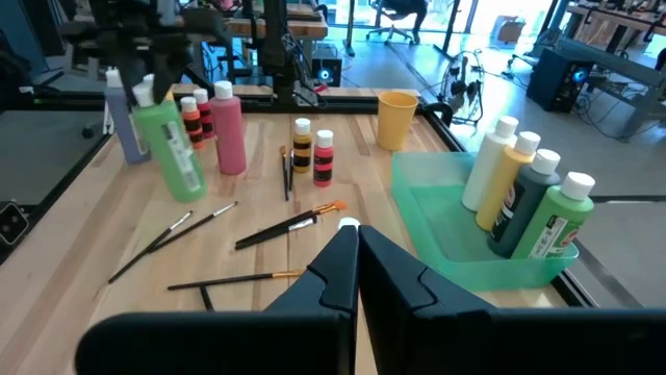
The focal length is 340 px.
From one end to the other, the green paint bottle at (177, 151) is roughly 6 inches.
